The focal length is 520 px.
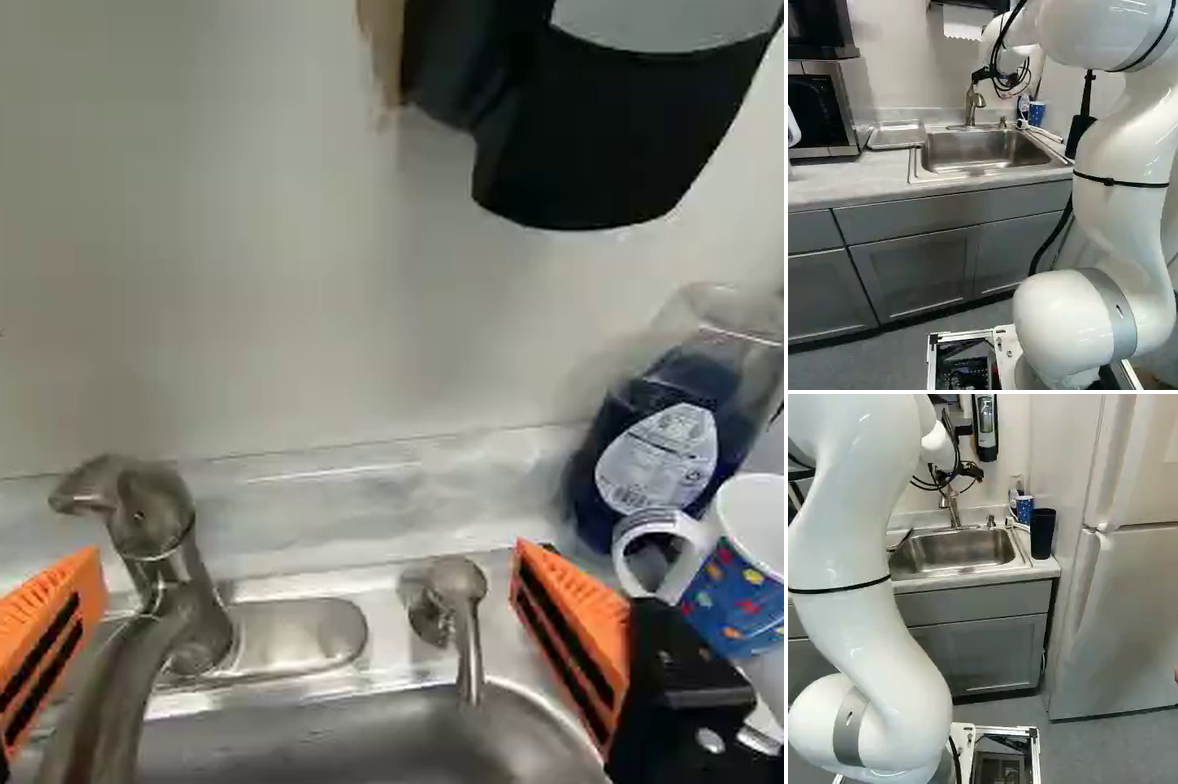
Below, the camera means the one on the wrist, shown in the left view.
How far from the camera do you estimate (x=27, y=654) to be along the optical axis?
0.375ft

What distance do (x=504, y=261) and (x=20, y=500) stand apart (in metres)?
0.38

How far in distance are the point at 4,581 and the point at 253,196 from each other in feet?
1.24

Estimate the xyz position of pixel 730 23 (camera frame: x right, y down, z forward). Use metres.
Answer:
(0.106, -0.117, 0.192)

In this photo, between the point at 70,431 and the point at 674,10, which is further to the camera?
the point at 70,431

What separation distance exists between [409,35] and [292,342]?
17.3cm

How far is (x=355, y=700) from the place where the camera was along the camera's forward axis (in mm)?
372

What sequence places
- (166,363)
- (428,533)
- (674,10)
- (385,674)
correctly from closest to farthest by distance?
(674,10) → (166,363) → (385,674) → (428,533)

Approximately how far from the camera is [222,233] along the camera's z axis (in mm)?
284

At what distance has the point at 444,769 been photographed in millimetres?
444

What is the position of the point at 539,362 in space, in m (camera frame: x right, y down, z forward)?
(0.105, -0.021, 0.410)

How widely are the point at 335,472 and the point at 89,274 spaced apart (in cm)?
22.5

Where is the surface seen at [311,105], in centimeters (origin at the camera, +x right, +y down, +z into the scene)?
(-4.0, -13.7, 25.8)

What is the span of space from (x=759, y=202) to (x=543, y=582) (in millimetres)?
304

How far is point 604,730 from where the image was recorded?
130 millimetres

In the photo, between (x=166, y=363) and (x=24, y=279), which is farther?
(x=166, y=363)

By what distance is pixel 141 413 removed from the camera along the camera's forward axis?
34.7cm

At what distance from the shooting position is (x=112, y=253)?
27.3 cm

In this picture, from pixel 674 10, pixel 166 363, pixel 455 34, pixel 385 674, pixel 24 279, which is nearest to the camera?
pixel 674 10

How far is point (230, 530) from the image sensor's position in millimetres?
415

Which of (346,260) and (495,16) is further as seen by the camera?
(346,260)

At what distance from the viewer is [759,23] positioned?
0.20 metres

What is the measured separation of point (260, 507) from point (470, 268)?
0.24 m
